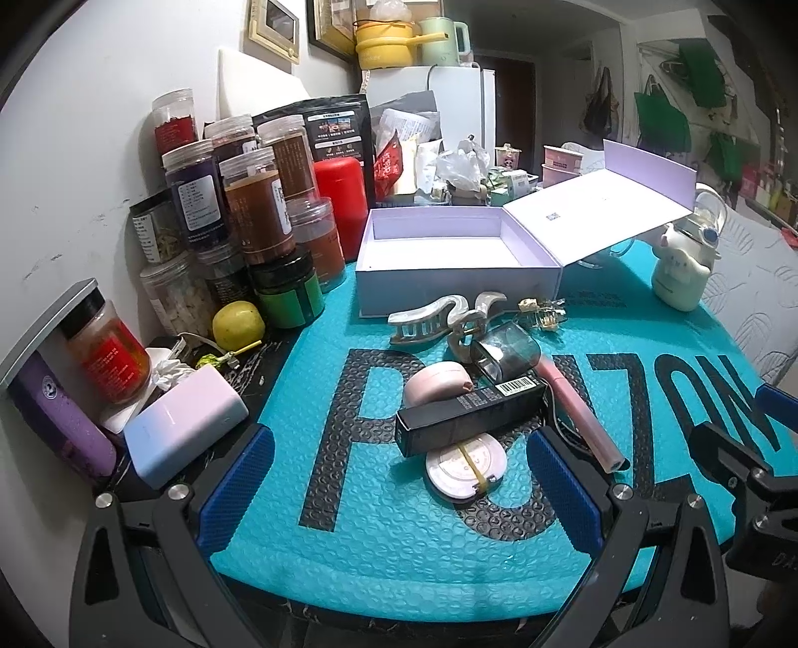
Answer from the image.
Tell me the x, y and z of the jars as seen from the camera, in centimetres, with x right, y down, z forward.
(-13.9, -12.6, 26.0)
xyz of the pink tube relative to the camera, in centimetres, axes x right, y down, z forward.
(13.3, 5.5, 18.8)
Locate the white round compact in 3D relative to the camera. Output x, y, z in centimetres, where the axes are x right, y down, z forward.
(4.5, 8.4, 18.4)
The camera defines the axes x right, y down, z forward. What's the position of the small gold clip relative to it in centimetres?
(15.1, -2.6, 28.7)
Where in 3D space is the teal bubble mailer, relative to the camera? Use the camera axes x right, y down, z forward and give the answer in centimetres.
(-2.9, 12.9, 15.4)
